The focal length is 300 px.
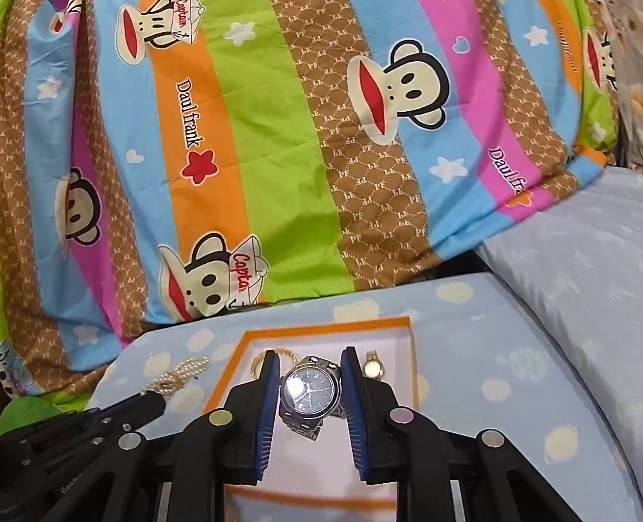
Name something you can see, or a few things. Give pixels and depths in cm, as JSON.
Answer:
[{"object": "silver watch", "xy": [311, 392], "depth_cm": 11.0}]

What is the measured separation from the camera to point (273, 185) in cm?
49.4

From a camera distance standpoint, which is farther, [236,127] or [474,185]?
[236,127]

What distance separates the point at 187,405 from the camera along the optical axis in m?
0.315

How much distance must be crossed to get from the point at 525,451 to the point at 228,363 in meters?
0.322

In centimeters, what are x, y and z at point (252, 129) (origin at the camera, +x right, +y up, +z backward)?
(-12.2, 24.0, -50.2)

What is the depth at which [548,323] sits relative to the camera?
258 millimetres

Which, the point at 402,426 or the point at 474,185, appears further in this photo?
the point at 474,185

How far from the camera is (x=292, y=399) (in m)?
0.109

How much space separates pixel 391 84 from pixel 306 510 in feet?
2.036

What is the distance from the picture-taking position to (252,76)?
0.480 m

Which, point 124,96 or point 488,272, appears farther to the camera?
point 124,96

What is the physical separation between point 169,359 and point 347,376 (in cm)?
40.0

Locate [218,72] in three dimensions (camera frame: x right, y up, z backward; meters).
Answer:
(-0.191, 0.364, -0.473)

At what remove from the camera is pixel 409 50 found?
1.507 feet

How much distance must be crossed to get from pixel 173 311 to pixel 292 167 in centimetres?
33.6

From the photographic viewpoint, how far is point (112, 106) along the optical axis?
0.461m

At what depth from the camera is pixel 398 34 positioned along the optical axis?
454 millimetres
